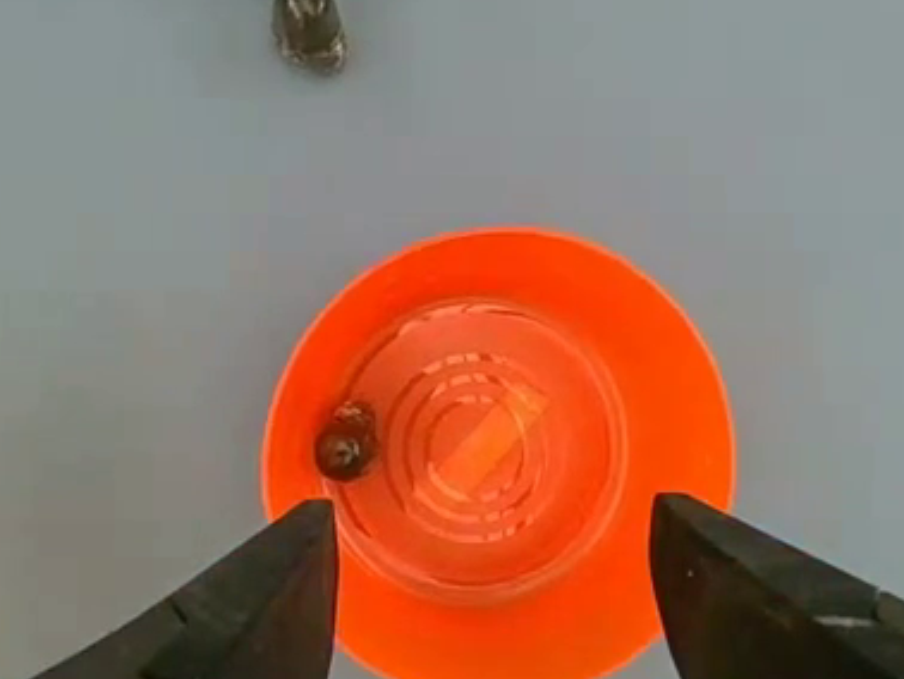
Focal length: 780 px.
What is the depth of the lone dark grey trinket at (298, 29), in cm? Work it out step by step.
Real span ~ 1.9 cm
Opposite edges: (273, 29), (343, 29)
Span in pixels = 343 - 273 = 70 px
Depth = focal length * real span / span in pixels = 780 * 1.9 / 70 = 21.2 cm
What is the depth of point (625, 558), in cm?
22.4
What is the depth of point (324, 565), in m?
0.091
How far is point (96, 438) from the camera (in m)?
0.222
